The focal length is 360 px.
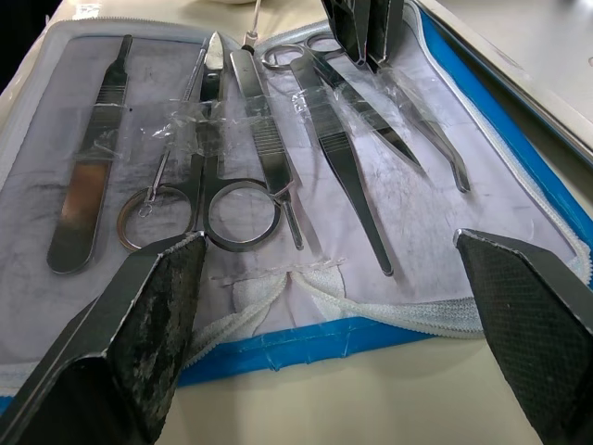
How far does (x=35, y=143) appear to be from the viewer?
5.26 inches

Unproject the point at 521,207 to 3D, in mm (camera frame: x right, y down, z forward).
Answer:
(68, -4, 111)

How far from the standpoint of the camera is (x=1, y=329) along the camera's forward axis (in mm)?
88

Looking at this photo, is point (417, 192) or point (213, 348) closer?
point (213, 348)

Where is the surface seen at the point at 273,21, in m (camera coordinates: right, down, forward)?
(-0.016, -0.128, 0.235)

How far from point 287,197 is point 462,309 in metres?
0.058

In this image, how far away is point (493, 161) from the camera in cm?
12.3

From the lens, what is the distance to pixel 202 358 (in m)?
0.089

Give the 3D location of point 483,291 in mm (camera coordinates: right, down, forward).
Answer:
(45, 18, 88)

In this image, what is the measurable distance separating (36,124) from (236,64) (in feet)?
0.283

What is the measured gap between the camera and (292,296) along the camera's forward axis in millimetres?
97

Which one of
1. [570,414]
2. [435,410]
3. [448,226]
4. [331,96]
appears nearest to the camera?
[570,414]

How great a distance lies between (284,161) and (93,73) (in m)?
0.106

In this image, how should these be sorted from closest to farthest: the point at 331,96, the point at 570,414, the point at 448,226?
the point at 570,414 < the point at 448,226 < the point at 331,96

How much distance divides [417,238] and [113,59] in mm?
158

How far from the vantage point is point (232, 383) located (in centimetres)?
8.8

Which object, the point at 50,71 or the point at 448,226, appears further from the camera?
the point at 50,71

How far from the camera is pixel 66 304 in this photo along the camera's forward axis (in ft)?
0.306

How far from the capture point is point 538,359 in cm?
6.7

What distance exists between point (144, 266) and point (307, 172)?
0.067m

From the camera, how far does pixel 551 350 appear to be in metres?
0.063

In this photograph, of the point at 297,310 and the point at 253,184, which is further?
the point at 253,184

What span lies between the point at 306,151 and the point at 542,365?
0.299 feet
